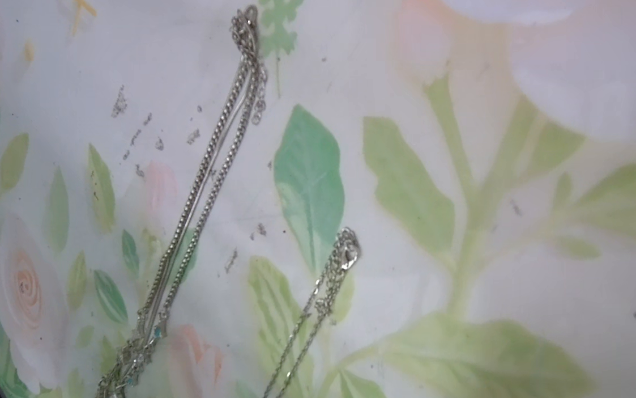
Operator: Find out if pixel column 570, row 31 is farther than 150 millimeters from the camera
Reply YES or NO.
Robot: NO
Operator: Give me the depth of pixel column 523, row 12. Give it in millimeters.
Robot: Roughly 97 millimeters
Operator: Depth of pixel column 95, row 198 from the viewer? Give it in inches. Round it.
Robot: Roughly 9 inches
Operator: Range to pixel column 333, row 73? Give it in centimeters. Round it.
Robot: Roughly 14 centimeters
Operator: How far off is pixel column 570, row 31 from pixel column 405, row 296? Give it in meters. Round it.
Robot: Roughly 0.08 meters
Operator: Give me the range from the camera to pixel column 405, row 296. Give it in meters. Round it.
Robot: Roughly 0.12 meters
